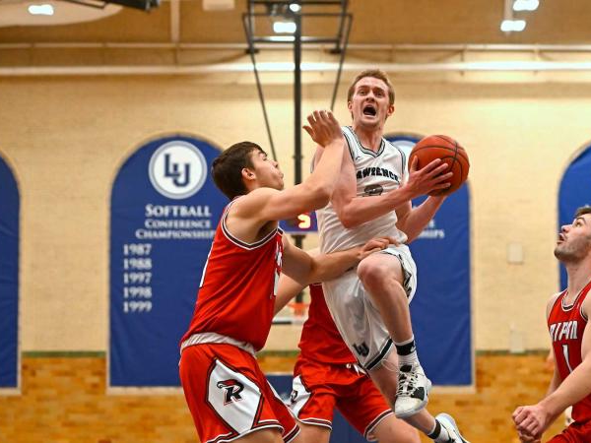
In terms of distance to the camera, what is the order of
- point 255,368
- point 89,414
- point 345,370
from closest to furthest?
point 255,368, point 345,370, point 89,414

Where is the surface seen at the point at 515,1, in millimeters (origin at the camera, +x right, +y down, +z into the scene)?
(2885, -2887, 12365)

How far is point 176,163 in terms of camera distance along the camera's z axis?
14.0 m

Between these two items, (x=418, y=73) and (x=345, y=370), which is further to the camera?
(x=418, y=73)

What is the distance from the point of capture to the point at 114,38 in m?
14.4

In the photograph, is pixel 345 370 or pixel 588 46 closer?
pixel 345 370

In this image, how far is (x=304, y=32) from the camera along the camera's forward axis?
1409cm

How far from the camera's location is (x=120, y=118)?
46.4ft

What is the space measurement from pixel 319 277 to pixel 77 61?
9.62 m

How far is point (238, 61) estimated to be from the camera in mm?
14247

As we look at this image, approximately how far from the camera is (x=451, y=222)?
1373 centimetres

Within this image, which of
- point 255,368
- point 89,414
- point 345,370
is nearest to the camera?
point 255,368

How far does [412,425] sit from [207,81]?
902 cm

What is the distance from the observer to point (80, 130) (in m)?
14.2

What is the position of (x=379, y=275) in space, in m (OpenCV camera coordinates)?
(0.48, 0.30, 5.36)

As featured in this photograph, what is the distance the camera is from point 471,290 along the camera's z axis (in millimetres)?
13645

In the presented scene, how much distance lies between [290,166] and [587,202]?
4398 millimetres

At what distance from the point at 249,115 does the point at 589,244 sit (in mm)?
8686

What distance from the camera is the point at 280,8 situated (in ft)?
36.6

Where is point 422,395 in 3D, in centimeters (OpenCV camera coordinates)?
(73, 100, 543)

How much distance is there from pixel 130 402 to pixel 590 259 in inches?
358

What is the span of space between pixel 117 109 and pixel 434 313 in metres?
5.53

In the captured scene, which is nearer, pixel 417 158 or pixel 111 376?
pixel 417 158
